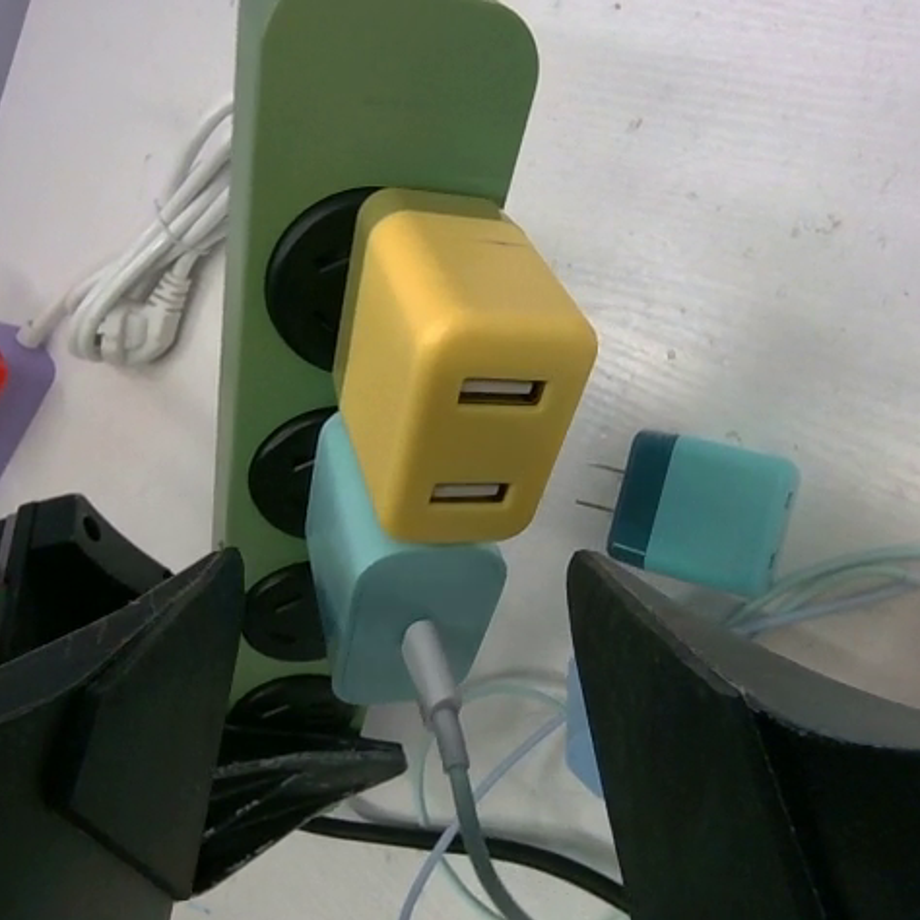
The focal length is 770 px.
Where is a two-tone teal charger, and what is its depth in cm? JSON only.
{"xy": [707, 509], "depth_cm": 21.4}
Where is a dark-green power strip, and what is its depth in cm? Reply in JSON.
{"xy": [358, 80], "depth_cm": 11.1}
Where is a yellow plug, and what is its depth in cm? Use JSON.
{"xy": [455, 379], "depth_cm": 9.8}
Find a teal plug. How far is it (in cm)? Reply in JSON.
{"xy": [396, 583], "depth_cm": 12.4}
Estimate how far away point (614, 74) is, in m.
0.265
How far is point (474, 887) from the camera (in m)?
0.274
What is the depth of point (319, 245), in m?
0.125
